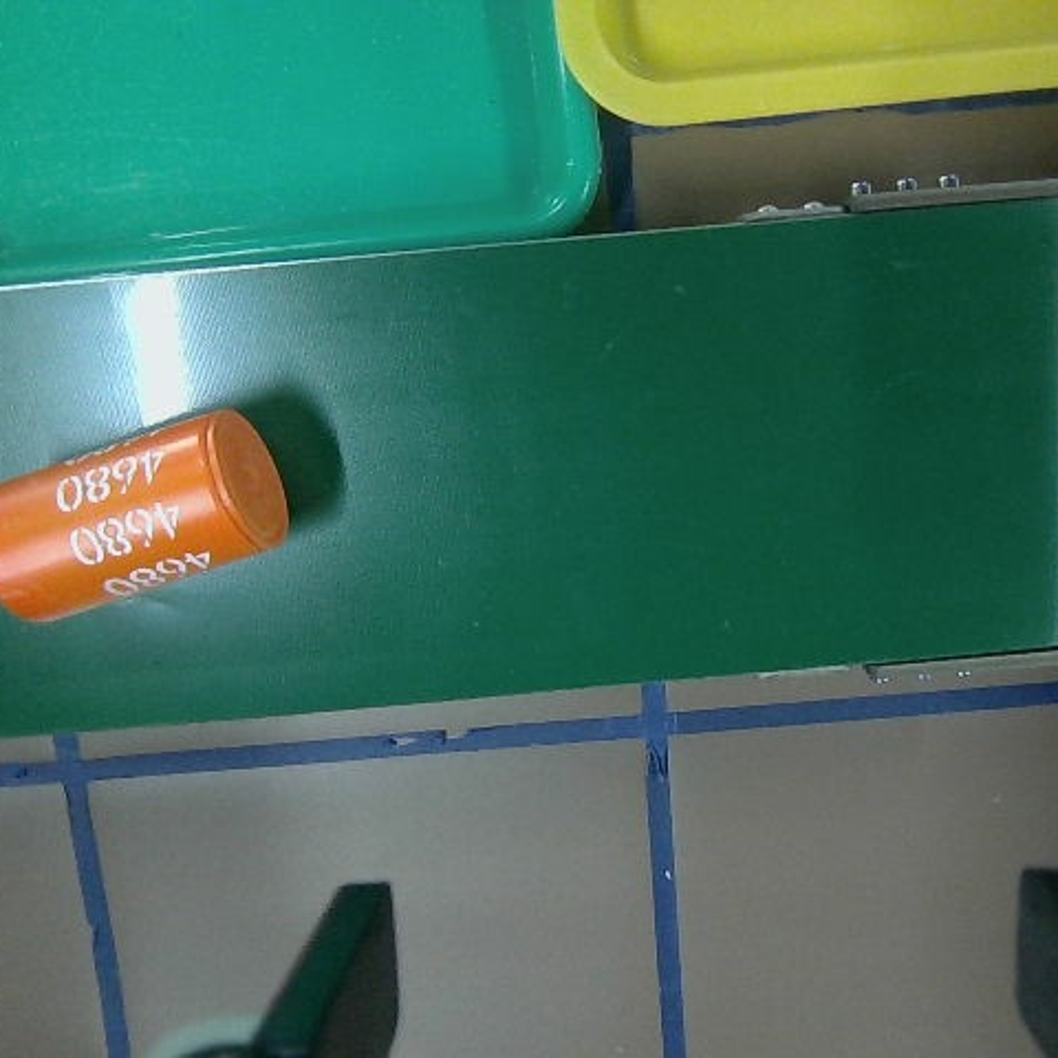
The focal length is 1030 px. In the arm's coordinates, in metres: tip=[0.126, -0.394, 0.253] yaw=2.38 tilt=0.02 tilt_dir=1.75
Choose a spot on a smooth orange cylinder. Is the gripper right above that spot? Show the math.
Smooth orange cylinder: at (126, 519)
Spot straight below the gripper: (653, 632)
Error right in the image ≈ -0.161 m
Error up in the image ≈ 0.046 m
Image right, in the arm's axes = (cos(yaw), sin(yaw)) = (cos(2.38), sin(2.38)) = (-0.724, 0.690)
Image up, in the arm's axes = (-sin(yaw), cos(yaw)) = (-0.690, -0.724)
Move = error right · image right + error up · image up = -0.161 · (-0.724, 0.690) + 0.046 · (-0.690, -0.724) = (0.085, -0.144) m
Target = tip + move = (0.126, -0.394) + (0.085, -0.144) = (0.211, -0.538) m
Distance to move = √(0.085² + (-0.144)²) = 0.167 m
Lined up (within 0.02 m)? 0.167 ≥ 0.02, so no
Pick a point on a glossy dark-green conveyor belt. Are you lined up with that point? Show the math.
Glossy dark-green conveyor belt: at (743, 446)
Spot straight below the gripper: (653, 632)
Error right in the image ≈ 0.030 m
Error up in the image ≈ 0.063 m
Image right, in the arm's axes = (cos(yaw), sin(yaw)) = (cos(2.38), sin(2.38)) = (-0.724, 0.690)
Image up, in the arm's axes = (-sin(yaw), cos(yaw)) = (-0.690, -0.724)
Move = error right · image right + error up · image up = 0.030 · (-0.724, 0.690) + 0.063 · (-0.690, -0.724) = (-0.065, -0.025) m
Target = tip + move = (0.126, -0.394) + (-0.065, -0.025) = (0.061, -0.419) m
Distance to move = √((-0.065)² + (-0.025)²) = 0.070 m
Lined up (within 0.02 m)? 0.070 ≥ 0.02, so no
